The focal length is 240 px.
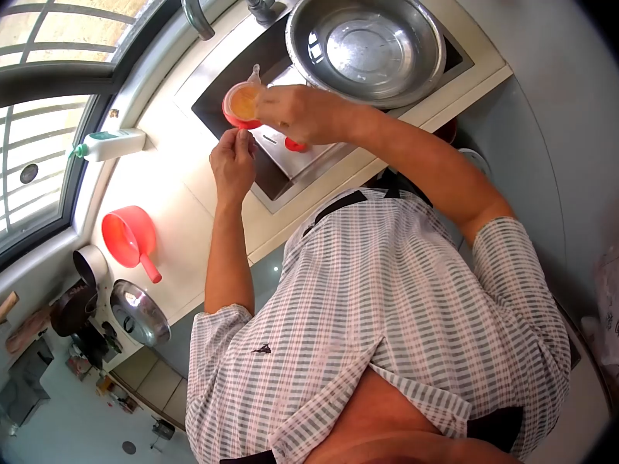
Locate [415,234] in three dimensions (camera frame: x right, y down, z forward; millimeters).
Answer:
(139, 3, 290)

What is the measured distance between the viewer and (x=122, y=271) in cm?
84.2

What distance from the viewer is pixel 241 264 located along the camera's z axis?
404 millimetres

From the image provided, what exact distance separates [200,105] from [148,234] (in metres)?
0.438

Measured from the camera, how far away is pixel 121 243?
0.680 meters

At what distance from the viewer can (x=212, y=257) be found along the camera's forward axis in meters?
0.388

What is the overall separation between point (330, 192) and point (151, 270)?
0.566 metres

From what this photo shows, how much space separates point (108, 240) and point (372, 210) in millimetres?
882

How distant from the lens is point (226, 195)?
36.3cm

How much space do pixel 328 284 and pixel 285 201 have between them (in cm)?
36.5

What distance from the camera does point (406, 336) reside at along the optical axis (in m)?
0.169

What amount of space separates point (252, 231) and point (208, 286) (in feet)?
0.884

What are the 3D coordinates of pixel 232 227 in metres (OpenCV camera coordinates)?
(-0.127, -0.008, 0.380)

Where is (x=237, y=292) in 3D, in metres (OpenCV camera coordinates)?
(-0.123, 0.104, 0.385)

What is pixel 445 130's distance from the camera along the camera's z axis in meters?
0.943

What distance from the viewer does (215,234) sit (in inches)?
14.96

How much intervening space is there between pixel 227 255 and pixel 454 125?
1156 millimetres

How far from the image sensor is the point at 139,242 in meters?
0.601
